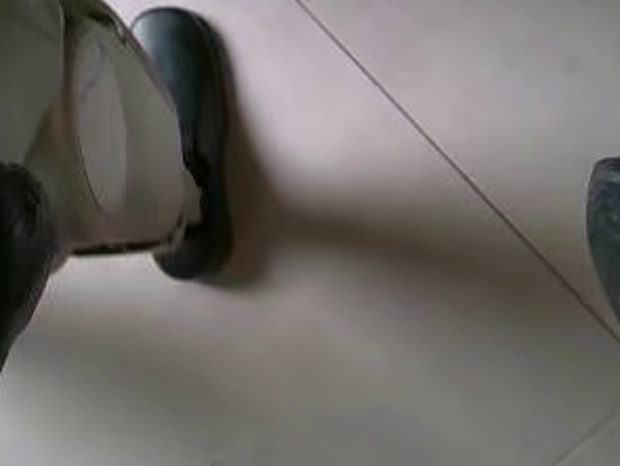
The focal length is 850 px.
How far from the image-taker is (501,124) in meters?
0.628

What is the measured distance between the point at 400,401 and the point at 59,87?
1.592ft

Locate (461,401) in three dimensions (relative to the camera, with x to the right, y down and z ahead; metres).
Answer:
(0.116, 0.128, 0.678)

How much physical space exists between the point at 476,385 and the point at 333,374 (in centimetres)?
11.0

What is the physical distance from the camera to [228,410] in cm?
68.0

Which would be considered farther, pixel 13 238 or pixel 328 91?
pixel 328 91

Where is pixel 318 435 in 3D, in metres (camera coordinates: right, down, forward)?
(0.006, 0.155, 0.685)

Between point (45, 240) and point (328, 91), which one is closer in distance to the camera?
point (45, 240)

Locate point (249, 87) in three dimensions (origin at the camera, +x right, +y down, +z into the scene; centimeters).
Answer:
(-4.6, -11.0, 62.8)

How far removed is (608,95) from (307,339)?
28.9 cm

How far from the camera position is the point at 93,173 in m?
0.291

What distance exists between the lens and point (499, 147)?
2.075 feet

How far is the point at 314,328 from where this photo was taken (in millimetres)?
666

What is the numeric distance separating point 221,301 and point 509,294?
0.218m

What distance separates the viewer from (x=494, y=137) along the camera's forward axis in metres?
0.631

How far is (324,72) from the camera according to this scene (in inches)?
24.53

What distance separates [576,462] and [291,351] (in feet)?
0.772

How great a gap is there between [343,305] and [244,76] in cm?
19.0

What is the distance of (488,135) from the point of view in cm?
63.0

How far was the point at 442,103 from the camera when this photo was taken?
2.054 ft
